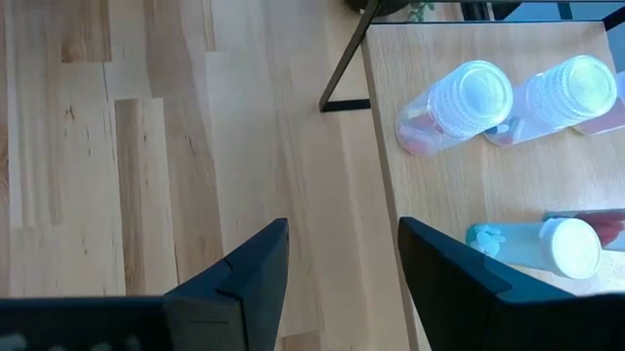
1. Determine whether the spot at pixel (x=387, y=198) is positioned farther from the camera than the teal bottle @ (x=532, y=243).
Yes
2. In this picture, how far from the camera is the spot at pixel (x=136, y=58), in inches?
Somewhere near 12.3 in.
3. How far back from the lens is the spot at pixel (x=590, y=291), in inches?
That's 8.1 in.
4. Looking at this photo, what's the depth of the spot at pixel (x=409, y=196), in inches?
Looks like 7.5 in.
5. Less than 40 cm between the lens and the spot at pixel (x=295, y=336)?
Yes
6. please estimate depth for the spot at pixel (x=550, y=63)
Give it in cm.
22.6 cm from the camera.
